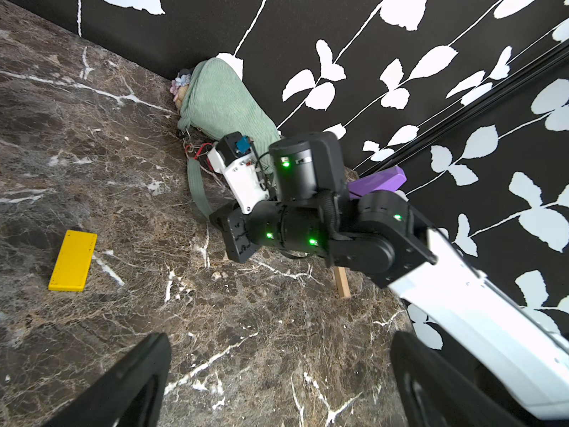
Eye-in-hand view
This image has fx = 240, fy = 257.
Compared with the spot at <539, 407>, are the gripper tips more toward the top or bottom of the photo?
top
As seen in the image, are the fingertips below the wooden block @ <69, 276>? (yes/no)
yes
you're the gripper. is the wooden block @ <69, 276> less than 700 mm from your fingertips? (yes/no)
yes
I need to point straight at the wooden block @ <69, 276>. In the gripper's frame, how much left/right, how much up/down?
221 mm to the left, then 87 mm down
